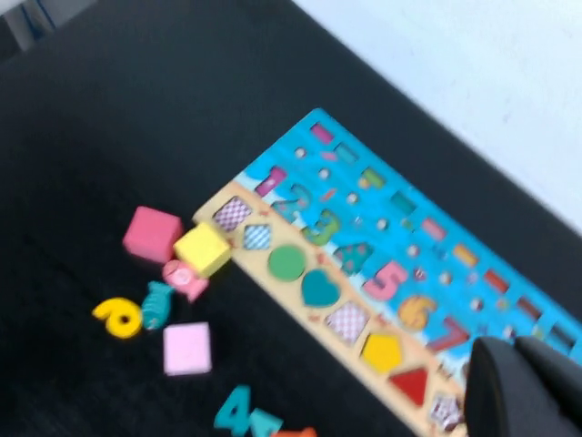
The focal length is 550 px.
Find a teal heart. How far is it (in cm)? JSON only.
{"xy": [320, 288], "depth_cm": 50.0}
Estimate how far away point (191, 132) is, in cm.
53.8
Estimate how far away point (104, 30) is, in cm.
56.5
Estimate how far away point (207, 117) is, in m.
0.545
